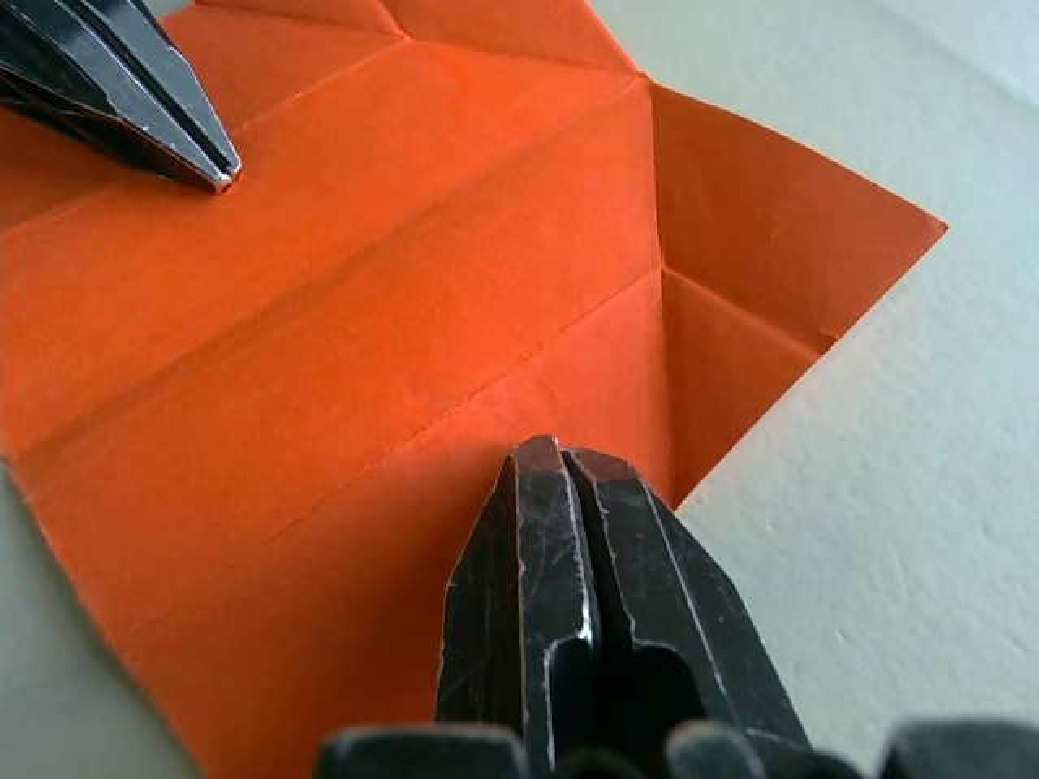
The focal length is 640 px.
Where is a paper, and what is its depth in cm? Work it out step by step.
Position in the image: (484, 242)
Opposite edges: (55, 552), (627, 60)
Span in the image = sqrt((627 - 55)**2 + (552 - 60)**2) = 754 px
True span ~ 14.4 cm
Distance from the camera = focal length * true span / span in the image = 640 * 14.4 / 754 = 12.2 cm
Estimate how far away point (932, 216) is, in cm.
12.9
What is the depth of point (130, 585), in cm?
9.1
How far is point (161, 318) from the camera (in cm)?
11.0
